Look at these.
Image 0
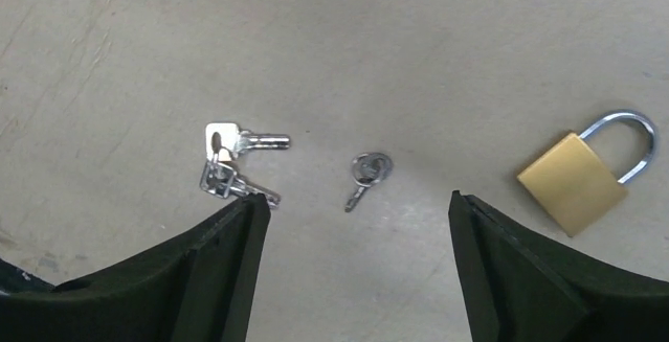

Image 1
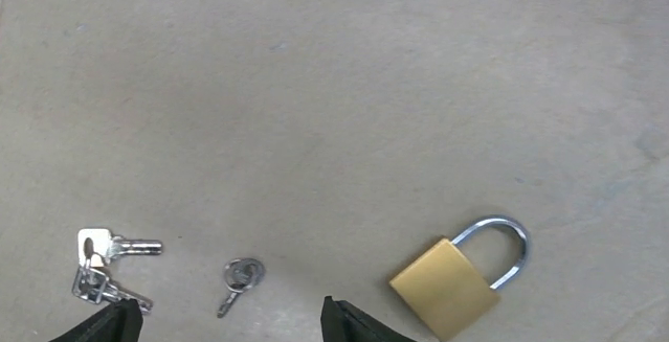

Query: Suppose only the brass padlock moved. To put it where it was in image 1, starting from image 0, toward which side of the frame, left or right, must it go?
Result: left
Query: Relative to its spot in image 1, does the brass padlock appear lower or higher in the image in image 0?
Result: higher
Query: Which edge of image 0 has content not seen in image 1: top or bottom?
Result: bottom
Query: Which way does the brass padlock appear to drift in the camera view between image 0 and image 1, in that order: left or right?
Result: left
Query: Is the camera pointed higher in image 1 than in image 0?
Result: yes
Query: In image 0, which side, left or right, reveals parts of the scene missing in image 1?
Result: left
